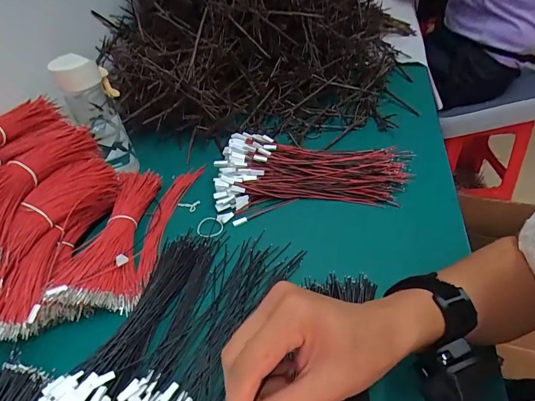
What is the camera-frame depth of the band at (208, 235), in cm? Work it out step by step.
Edges: (197, 227), (223, 227)
Actual size across the view ≈ 3.6 cm
Apparent size = 223 − 197 = 26 px
Focal length ≈ 360 px
Depth = focal length × actual size ÷ apparent size = 360 × 3.6 ÷ 26 = 49.8 cm
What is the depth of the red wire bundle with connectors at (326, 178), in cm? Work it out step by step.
Edges: (213, 163), (407, 182)
Actual size across the view ≈ 28.2 cm
Apparent size = √((407 − 213)² + (182 − 163)²) = 195 px
Depth = focal length × actual size ÷ apparent size = 360 × 28.2 ÷ 195 = 52.1 cm
